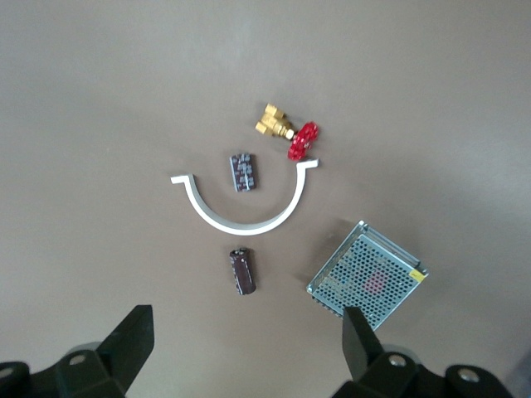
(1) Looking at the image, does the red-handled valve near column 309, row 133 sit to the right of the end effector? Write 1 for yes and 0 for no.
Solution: 1
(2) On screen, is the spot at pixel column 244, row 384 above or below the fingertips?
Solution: The spot at pixel column 244, row 384 appears below the fingertips in the picture.
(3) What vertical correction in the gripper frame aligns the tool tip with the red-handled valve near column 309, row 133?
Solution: It's 125 mm up.
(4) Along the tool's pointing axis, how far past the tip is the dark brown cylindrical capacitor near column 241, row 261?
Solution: 288 mm forward.
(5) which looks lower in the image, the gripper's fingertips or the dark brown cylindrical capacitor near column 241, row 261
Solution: In the image, the gripper's fingertips appear lower than the dark brown cylindrical capacitor near column 241, row 261.
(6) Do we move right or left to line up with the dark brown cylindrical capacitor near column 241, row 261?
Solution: Should be left.
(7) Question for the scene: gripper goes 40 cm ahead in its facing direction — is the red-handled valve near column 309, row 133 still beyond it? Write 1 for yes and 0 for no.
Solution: 0
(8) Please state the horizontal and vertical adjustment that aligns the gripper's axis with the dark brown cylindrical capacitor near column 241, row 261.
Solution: Move 29 mm left and 47 mm down.
